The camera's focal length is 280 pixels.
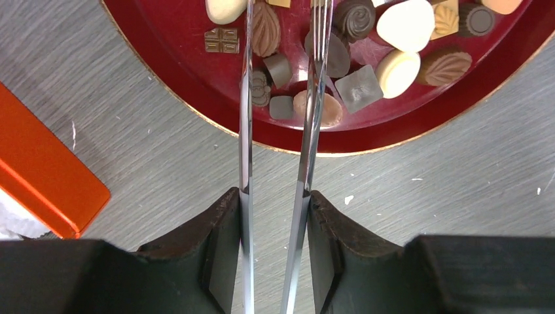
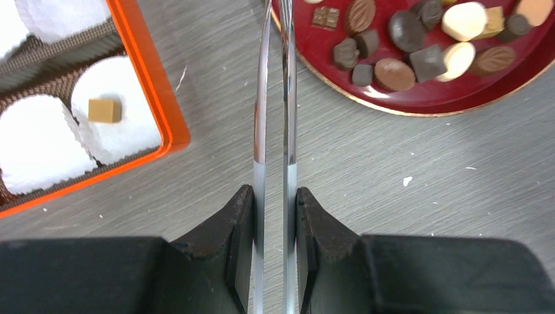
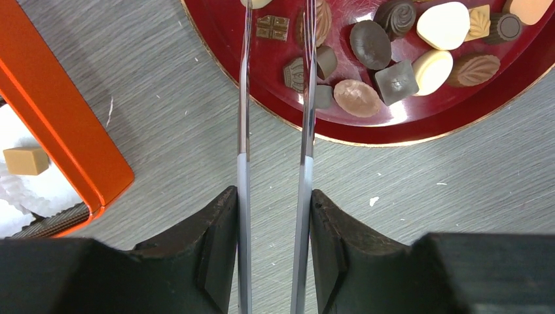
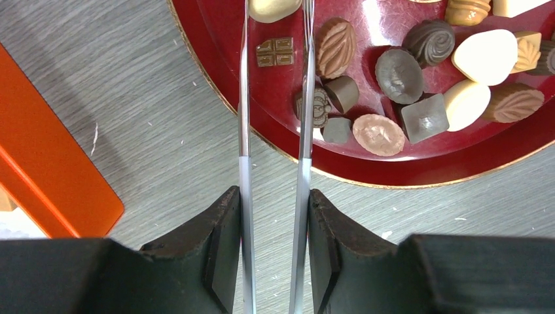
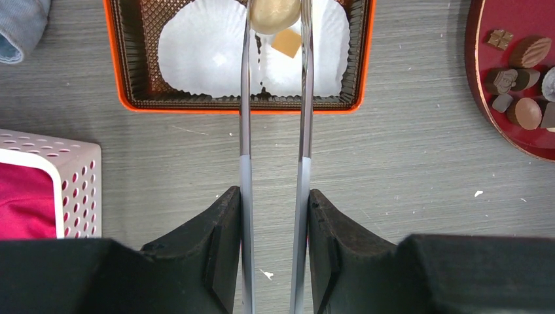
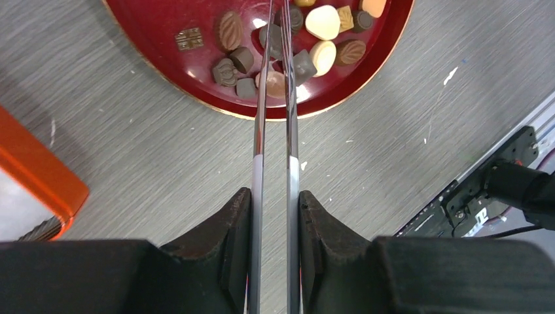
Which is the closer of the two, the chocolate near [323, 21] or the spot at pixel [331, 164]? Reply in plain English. Of the two, the chocolate near [323, 21] and the spot at pixel [331, 164], the one nearest the camera is the chocolate near [323, 21].
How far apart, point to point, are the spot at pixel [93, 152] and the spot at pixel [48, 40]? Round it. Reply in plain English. A straight line from the spot at pixel [93, 152] to the spot at pixel [48, 40] would be 4 inches long.
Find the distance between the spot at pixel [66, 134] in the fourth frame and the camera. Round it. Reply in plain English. The estimated depth of the spot at pixel [66, 134] in the fourth frame from the camera is 8 inches.
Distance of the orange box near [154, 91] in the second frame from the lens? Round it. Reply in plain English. The orange box near [154, 91] in the second frame has a depth from the camera of 9 inches.
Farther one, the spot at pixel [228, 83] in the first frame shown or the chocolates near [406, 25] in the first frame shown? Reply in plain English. Of the two, the spot at pixel [228, 83] in the first frame shown and the chocolates near [406, 25] in the first frame shown, the farther is the spot at pixel [228, 83] in the first frame shown.
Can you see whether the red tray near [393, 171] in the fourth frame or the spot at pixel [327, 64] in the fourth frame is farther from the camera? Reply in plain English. Between the red tray near [393, 171] in the fourth frame and the spot at pixel [327, 64] in the fourth frame, the greater distance from the camera belongs to the red tray near [393, 171] in the fourth frame.
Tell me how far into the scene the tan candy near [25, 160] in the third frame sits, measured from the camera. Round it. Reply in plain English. The depth of the tan candy near [25, 160] in the third frame is 9 inches.
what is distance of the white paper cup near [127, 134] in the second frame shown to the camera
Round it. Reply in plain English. Measured from the camera, the white paper cup near [127, 134] in the second frame shown is 10 inches away.
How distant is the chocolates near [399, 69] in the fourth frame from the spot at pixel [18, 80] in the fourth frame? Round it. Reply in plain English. Taking depth into account, the spot at pixel [18, 80] in the fourth frame and the chocolates near [399, 69] in the fourth frame are 9 inches apart.
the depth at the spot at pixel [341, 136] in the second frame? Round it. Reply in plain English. Looking through the camera, the spot at pixel [341, 136] in the second frame is about 11 inches away.
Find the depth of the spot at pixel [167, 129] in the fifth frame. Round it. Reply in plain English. Measured from the camera, the spot at pixel [167, 129] in the fifth frame is 11 inches away.
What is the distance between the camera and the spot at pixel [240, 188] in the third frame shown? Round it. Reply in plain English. The estimated depth of the spot at pixel [240, 188] in the third frame shown from the camera is 5 inches.
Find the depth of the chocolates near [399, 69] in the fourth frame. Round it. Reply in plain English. Measured from the camera, the chocolates near [399, 69] in the fourth frame is 7 inches away.
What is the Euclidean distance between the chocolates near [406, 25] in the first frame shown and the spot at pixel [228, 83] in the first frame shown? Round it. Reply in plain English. A straight line from the chocolates near [406, 25] in the first frame shown to the spot at pixel [228, 83] in the first frame shown would be 5 inches long.
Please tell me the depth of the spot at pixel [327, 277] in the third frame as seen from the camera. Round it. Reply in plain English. The depth of the spot at pixel [327, 277] in the third frame is 3 inches.
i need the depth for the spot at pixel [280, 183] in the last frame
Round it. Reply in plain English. In camera coordinates, the spot at pixel [280, 183] in the last frame has a depth of 13 inches.
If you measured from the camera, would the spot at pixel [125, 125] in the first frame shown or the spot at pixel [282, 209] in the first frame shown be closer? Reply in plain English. Out of the spot at pixel [125, 125] in the first frame shown and the spot at pixel [282, 209] in the first frame shown, closest to the camera is the spot at pixel [125, 125] in the first frame shown.
